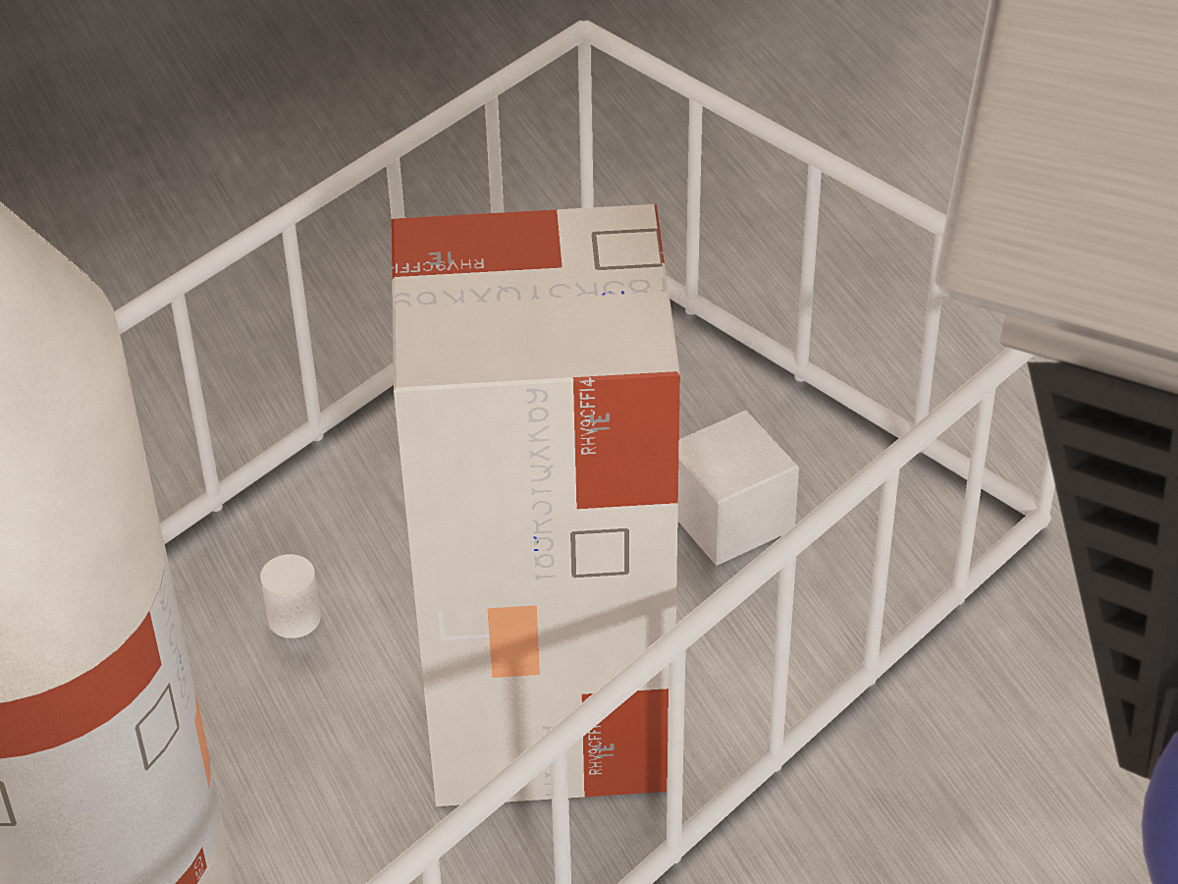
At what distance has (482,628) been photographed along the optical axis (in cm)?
69.8

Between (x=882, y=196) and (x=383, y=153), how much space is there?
0.172m

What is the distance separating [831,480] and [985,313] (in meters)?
0.110

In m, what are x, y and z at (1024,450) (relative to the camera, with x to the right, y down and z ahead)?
(0.159, 0.003, 0.867)

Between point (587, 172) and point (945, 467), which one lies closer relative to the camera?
point (945, 467)

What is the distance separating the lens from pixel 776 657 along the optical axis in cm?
72.7

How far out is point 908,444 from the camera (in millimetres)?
718

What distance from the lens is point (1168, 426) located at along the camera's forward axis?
1.089 feet

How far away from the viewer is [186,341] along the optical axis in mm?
793

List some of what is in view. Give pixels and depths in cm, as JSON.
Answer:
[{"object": "box", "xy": [538, 484], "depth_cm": 65.6}, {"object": "cube", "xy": [735, 487], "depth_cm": 81.0}]

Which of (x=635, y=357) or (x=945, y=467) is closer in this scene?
(x=635, y=357)

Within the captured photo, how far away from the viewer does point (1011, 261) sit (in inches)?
13.71

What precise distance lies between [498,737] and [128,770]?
138 millimetres

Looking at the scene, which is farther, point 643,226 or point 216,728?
point 216,728

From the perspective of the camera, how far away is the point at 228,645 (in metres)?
0.808

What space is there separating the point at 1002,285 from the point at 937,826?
42.9 centimetres

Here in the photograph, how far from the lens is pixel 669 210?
96.7 centimetres

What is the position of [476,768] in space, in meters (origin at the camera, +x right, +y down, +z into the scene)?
(-0.035, 0.103, 0.745)
